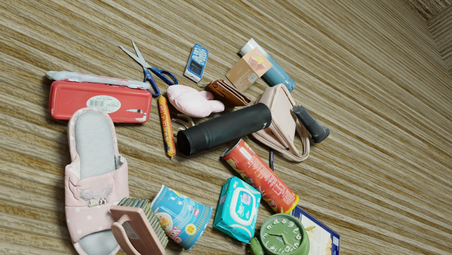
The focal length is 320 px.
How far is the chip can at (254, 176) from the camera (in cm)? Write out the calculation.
Edge pixels: (230, 146), (292, 209)
Physical span parallel to the image plane ≈ 22.1 cm
Span in pixels = √((292 − 230)² + (209 − 146)²) = 88 px
Depth = focal length × physical span ÷ span in pixels = 320 × 22.1 ÷ 88 = 80.4 cm
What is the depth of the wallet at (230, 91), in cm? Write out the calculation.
Edge pixels: (202, 85), (251, 103)
Physical span parallel to the image plane ≈ 13.8 cm
Span in pixels = √((251 − 202)² + (103 − 85)²) = 52 px
Depth = focal length × physical span ÷ span in pixels = 320 × 13.8 ÷ 52 = 84.9 cm
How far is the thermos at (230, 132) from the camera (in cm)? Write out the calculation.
Edge pixels: (177, 145), (270, 112)
Physical span parallel to the image plane ≈ 24.0 cm
Span in pixels = √((270 − 177)² + (145 − 112)²) = 99 px
Depth = focal length × physical span ÷ span in pixels = 320 × 24.0 ÷ 99 = 77.6 cm
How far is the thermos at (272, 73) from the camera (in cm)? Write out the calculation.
Edge pixels: (244, 45), (291, 91)
Physical span parallel to the image plane ≈ 21.7 cm
Span in pixels = √((291 − 244)² + (91 − 45)²) = 66 px
Depth = focal length × physical span ÷ span in pixels = 320 × 21.7 ÷ 66 = 105.2 cm
